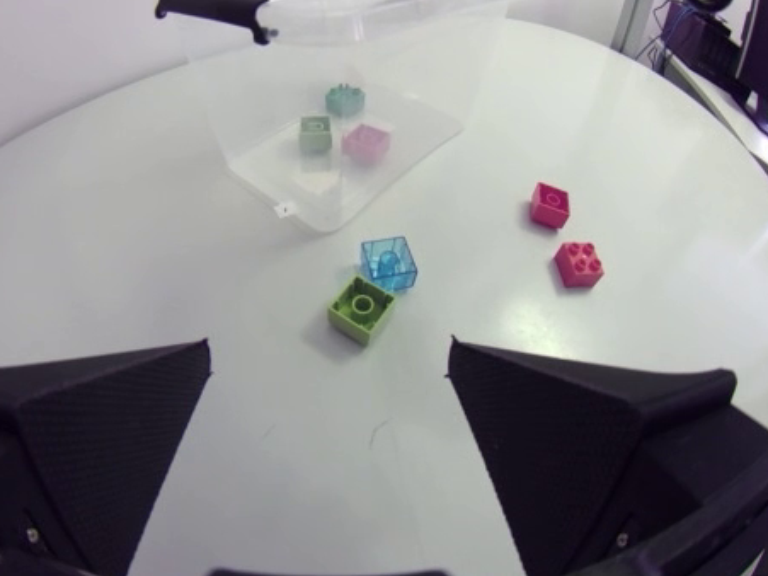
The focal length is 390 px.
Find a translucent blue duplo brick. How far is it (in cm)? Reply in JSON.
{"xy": [387, 263], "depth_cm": 25.7}
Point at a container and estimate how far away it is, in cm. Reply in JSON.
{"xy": [361, 72], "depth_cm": 19.4}
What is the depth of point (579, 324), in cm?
24.5
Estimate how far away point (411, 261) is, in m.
0.26
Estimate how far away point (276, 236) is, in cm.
30.2
